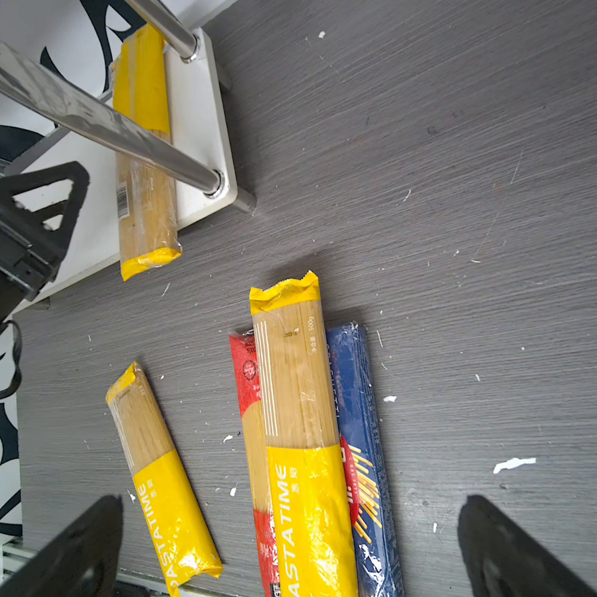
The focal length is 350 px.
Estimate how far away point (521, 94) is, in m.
0.31
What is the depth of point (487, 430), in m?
0.31
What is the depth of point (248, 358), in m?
0.41
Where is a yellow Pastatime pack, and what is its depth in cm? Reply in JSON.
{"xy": [314, 539], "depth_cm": 32.2}
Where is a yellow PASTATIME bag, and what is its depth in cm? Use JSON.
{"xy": [176, 524], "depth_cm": 45.1}
